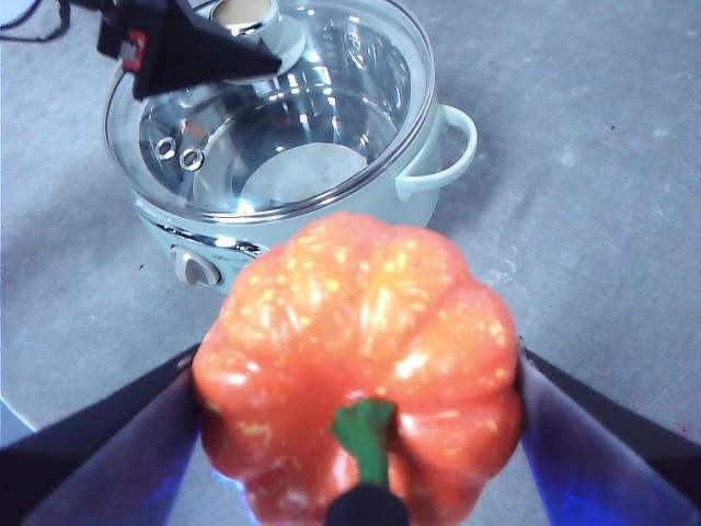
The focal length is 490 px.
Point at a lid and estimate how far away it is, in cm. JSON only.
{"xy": [232, 152], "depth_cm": 47.2}
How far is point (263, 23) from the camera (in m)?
0.314
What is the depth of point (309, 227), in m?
0.113
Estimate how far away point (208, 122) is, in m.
0.457
